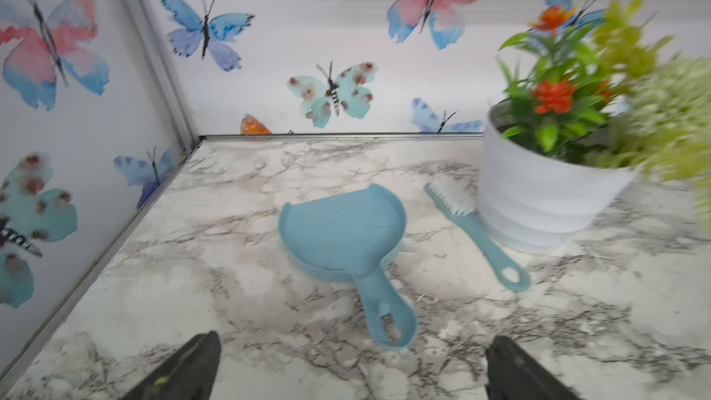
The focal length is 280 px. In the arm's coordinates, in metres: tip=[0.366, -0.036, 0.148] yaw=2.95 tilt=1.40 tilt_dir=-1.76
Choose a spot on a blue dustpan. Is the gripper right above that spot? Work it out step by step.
Blue dustpan: at (340, 229)
Spot straight below the gripper: below the image
Gap right in the image: about -0.010 m
Gap up in the image: about 0.177 m
Image right, in the arm's axes = (cos(yaw), sin(yaw)) = (cos(2.95), sin(2.95)) = (-0.982, 0.190)
Image up, in the arm's axes = (-sin(yaw), cos(yaw)) = (-0.190, -0.982)
Move = gap right * image right + gap up * image up = -0.010 * (-0.982, 0.190) + 0.177 * (-0.190, -0.982) = (-0.024, -0.176) m
New position = tip + move = (0.366, -0.036) + (-0.024, -0.176) = (0.342, -0.212) m
Length of the move = sqrt((-0.024)^2 + (-0.176)^2) = 0.178 m
Lined up (within 0.02 m)? 0.178 >= 0.02, so no
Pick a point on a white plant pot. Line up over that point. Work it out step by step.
White plant pot: at (540, 198)
Spot straight below the gripper: below the image
Gap right in the image: about 0.158 m
Gap up in the image: about 0.136 m
Image right, in the arm's axes = (cos(yaw), sin(yaw)) = (cos(2.95), sin(2.95)) = (-0.982, 0.190)
Image up, in the arm's axes = (-sin(yaw), cos(yaw)) = (-0.190, -0.982)
Move = gap right * image right + gap up * image up = 0.158 * (-0.982, 0.190) + 0.136 * (-0.190, -0.982) = (-0.181, -0.104) m
New position = tip + move = (0.366, -0.036) + (-0.181, -0.104) = (0.185, -0.140) m
Length of the move = sqrt((-0.181)^2 + (-0.104)^2) = 0.209 m
Lined up to begin with (within 0.02 m)? 0.209 >= 0.02, so no
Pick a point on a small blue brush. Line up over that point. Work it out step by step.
Small blue brush: at (474, 229)
Spot straight below the gripper: below the image
Gap right in the image: about 0.138 m
Gap up in the image: about 0.180 m
Image right, in the arm's axes = (cos(yaw), sin(yaw)) = (cos(2.95), sin(2.95)) = (-0.982, 0.190)
Image up, in the arm's axes = (-sin(yaw), cos(yaw)) = (-0.190, -0.982)
Move = gap right * image right + gap up * image up = 0.138 * (-0.982, 0.190) + 0.180 * (-0.190, -0.982) = (-0.170, -0.151) m
New position = tip + move = (0.366, -0.036) + (-0.170, -0.151) = (0.196, -0.187) m
Length of the move = sqrt((-0.170)^2 + (-0.151)^2) = 0.227 m
Lined up to begin with (within 0.02 m)? 0.227 >= 0.02, so no
